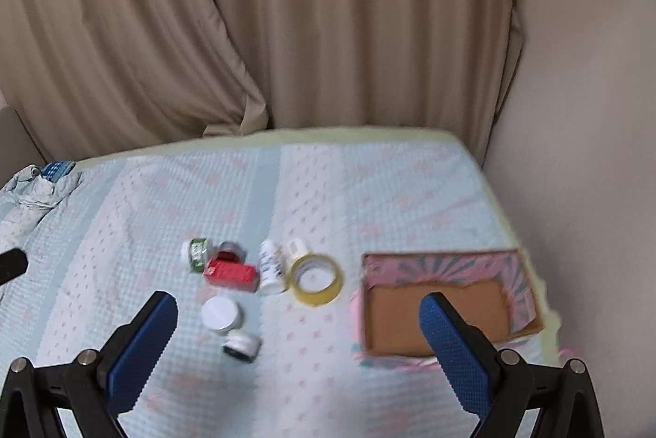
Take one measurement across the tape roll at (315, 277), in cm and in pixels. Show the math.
Real size ≈ 10.0 cm
Edge pixels: (316, 254), (316, 306)
Size in the image = 306 − 254 = 52 px
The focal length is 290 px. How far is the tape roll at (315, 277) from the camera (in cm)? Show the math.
Distance from the camera = focal length × real size / size in the image = 290 × 10.0 / 52 = 55.8 cm
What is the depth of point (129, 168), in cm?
87.5
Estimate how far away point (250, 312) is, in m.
0.515
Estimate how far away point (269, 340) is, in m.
0.475
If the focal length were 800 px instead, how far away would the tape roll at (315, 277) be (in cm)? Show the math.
Distance from the camera = focal length × real size / size in the image = 800 × 10.0 / 52 = 153.8 cm
